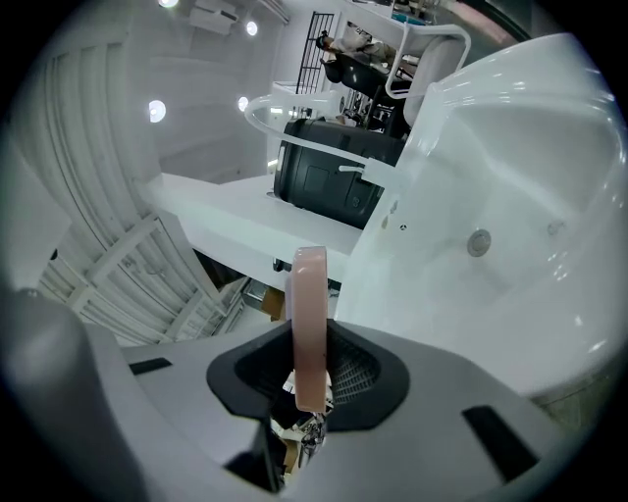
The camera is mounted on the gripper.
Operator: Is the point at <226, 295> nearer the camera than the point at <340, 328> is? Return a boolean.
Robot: False
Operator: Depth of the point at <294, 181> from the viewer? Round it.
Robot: 83 cm.
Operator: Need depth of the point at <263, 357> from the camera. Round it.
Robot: 7 cm.
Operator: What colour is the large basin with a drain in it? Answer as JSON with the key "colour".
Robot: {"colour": "white"}
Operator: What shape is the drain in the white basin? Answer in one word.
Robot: round
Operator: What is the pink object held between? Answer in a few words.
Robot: the gripper's jaws
